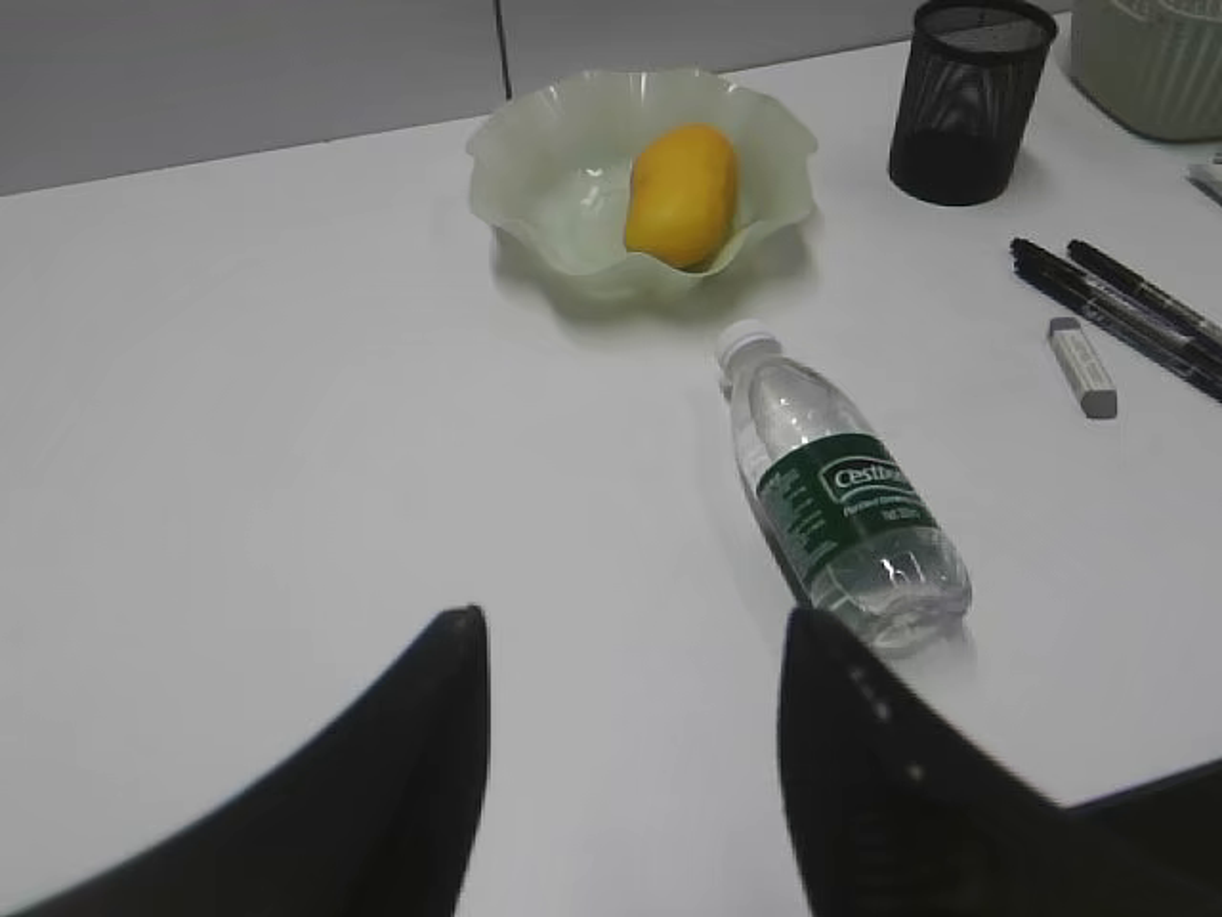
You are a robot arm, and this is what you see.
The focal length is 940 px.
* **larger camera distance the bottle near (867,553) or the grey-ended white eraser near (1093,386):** the grey-ended white eraser
